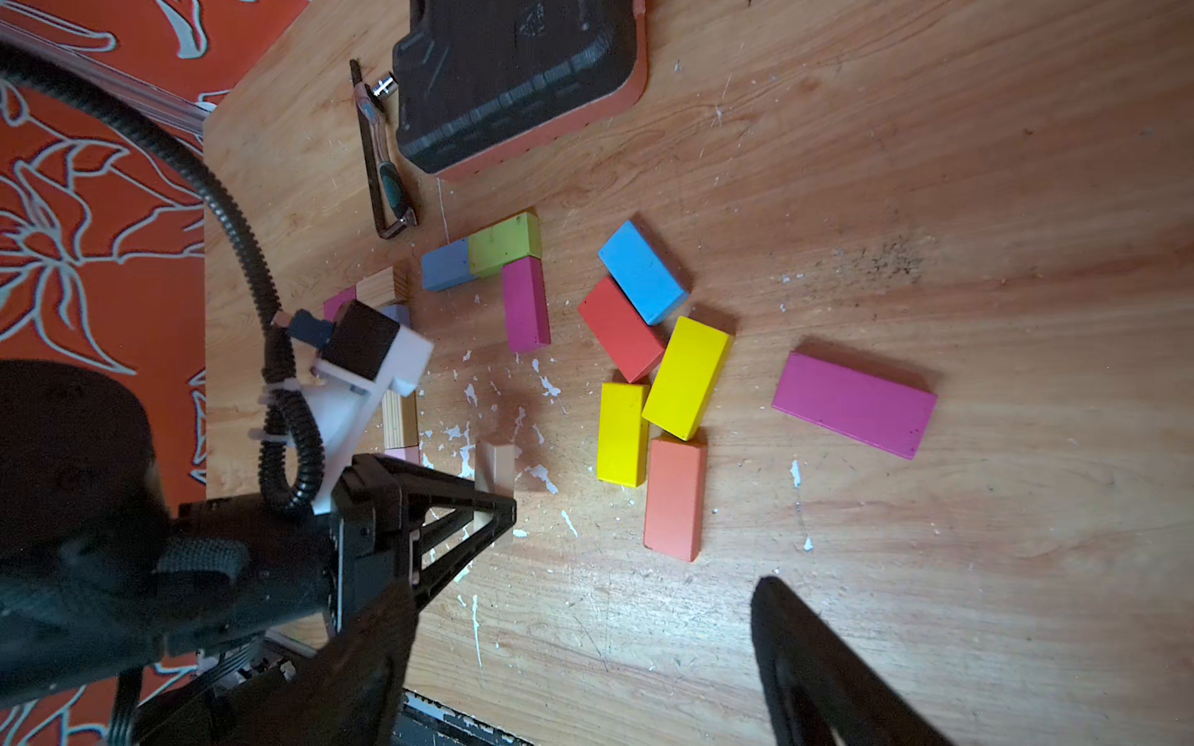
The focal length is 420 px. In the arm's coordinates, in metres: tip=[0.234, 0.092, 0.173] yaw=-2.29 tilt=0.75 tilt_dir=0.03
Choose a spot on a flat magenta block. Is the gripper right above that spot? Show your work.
Flat magenta block: pixel (852, 403)
Going straight down, the gripper lands at: (743, 478)
Gap right in the image ≈ 0.053 m
Gap up in the image ≈ 0.040 m
Image right, in the arm's axes = (cos(yaw), sin(yaw)) = (cos(-2.29), sin(-2.29)) = (-0.659, -0.752)
Image up, in the arm's axes = (-sin(yaw), cos(yaw)) = (0.752, -0.659)
Move = gap right × image right + gap up × image up = 0.053 × (-0.659, -0.752) + 0.040 × (0.752, -0.659) = (-0.005, -0.066) m
New position = tip + move = (0.234, 0.092) + (-0.005, -0.066) = (0.229, 0.026) m
Length of the move = √((-0.005)² + (-0.066)²) = 0.066 m
Lined up (within 0.02 m)? 0.066 ≥ 0.02, so no
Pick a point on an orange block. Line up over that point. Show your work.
Orange block: pixel (676, 494)
Going straight down, the gripper lands at: (743, 478)
Gap right in the image ≈ -0.034 m
Gap up in the image ≈ -0.010 m
Image right, in the arm's axes = (cos(yaw), sin(yaw)) = (cos(-2.29), sin(-2.29)) = (-0.659, -0.752)
Image up, in the arm's axes = (-sin(yaw), cos(yaw)) = (0.752, -0.659)
Move = gap right × image right + gap up × image up = -0.034 × (-0.659, -0.752) + (-0.010) × (0.752, -0.659) = (0.015, 0.032) m
New position = tip + move = (0.234, 0.092) + (0.015, 0.032) = (0.249, 0.124) m
Length of the move = √(0.015² + 0.032²) = 0.035 m
Lined up before the move (within 0.02 m)? 0.035 ≥ 0.02, so no
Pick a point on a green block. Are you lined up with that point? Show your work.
Green block: pixel (504, 244)
Going straight down, the gripper lands at: (743, 478)
Gap right in the image ≈ -0.165 m
Gap up in the image ≈ 0.147 m
Image right, in the arm's axes = (cos(yaw), sin(yaw)) = (cos(-2.29), sin(-2.29)) = (-0.659, -0.752)
Image up, in the arm's axes = (-sin(yaw), cos(yaw)) = (0.752, -0.659)
Move = gap right × image right + gap up × image up = -0.165 × (-0.659, -0.752) + 0.147 × (0.752, -0.659) = (0.219, 0.027) m
New position = tip + move = (0.234, 0.092) + (0.219, 0.027) = (0.453, 0.119) m
Length of the move = √(0.219² + 0.027²) = 0.221 m
Lined up (within 0.02 m)? 0.221 ≥ 0.02, so no
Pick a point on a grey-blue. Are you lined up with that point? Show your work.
Grey-blue: pixel (445, 263)
Going straight down, the gripper lands at: (743, 478)
Gap right in the image ≈ -0.229 m
Gap up in the image ≈ 0.143 m
Image right, in the arm's axes = (cos(yaw), sin(yaw)) = (cos(-2.29), sin(-2.29)) = (-0.659, -0.752)
Image up, in the arm's axes = (-sin(yaw), cos(yaw)) = (0.752, -0.659)
Move = gap right × image right + gap up × image up = -0.229 × (-0.659, -0.752) + 0.143 × (0.752, -0.659) = (0.258, 0.078) m
New position = tip + move = (0.234, 0.092) + (0.258, 0.078) = (0.492, 0.170) m
Length of the move = √(0.258² + 0.078²) = 0.270 m
Lined up (within 0.02 m)? 0.270 ≥ 0.02, so no
